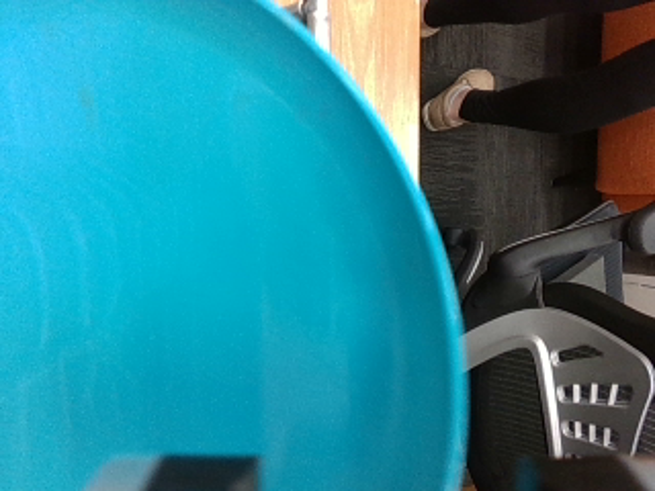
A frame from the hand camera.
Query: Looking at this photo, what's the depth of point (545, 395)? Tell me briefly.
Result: Approximately 30.5 inches.
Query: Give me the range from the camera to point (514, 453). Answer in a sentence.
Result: Its depth is about 33.8 inches.
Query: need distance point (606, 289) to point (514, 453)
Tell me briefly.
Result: Just about 15.3 inches.
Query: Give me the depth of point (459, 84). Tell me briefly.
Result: Roughly 56.7 inches from the viewpoint.
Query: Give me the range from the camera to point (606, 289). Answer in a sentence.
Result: The depth is 43.1 inches.
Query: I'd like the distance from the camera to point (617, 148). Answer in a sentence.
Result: It's about 62.8 inches away.
